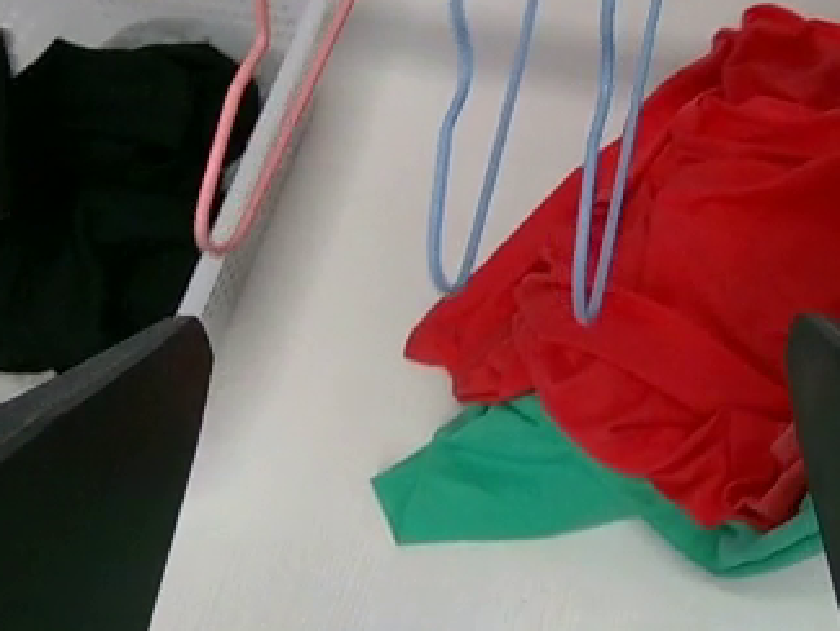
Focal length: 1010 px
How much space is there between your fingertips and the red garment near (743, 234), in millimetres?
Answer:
Around 430 millimetres to the red garment near (743, 234).
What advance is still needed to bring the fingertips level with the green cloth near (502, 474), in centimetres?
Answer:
16.6 centimetres or so.
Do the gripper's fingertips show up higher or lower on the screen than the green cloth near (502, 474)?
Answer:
The gripper's fingertips are higher in the picture.
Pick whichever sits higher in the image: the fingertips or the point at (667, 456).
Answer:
In the image, the fingertips appear higher than the point at (667, 456).
